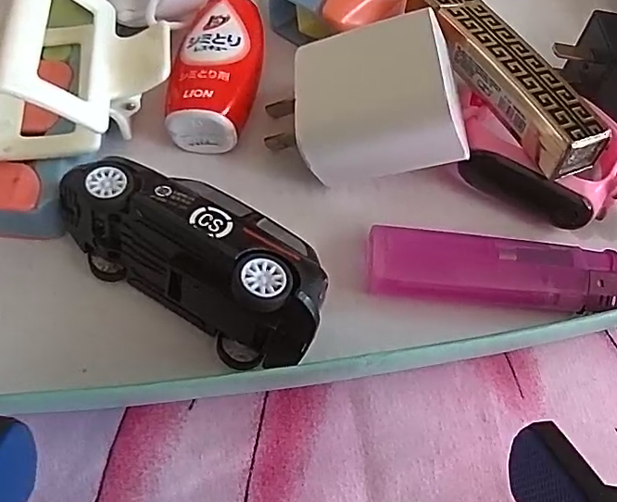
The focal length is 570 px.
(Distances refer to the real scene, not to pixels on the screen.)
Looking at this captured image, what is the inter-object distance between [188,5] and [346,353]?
0.388ft

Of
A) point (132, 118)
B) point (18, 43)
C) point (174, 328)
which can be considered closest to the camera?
point (18, 43)

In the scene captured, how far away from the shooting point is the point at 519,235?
0.555ft

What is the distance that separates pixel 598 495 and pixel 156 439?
105 mm

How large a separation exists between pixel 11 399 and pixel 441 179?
0.137 metres

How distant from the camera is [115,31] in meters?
0.155

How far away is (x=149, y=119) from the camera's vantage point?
0.173m

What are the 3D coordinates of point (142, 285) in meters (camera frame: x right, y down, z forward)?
(-0.044, 0.009, 0.148)

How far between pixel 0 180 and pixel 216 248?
0.223 ft

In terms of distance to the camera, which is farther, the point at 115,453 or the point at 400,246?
the point at 400,246

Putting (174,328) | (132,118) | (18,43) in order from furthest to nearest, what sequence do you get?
1. (132,118)
2. (174,328)
3. (18,43)

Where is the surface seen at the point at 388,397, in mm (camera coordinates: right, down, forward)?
(22, 39, 148)

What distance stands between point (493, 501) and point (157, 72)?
148 millimetres

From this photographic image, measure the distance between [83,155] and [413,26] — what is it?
99mm

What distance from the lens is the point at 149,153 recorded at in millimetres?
168

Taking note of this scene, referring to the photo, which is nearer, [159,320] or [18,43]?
[18,43]

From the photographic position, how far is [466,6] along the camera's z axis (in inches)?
6.70

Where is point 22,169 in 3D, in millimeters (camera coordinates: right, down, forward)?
(-78, -22, 141)

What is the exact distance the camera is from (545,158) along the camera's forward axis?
0.490 feet

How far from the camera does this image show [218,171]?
0.551ft

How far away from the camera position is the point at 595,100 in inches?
6.95

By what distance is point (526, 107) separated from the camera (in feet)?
0.489
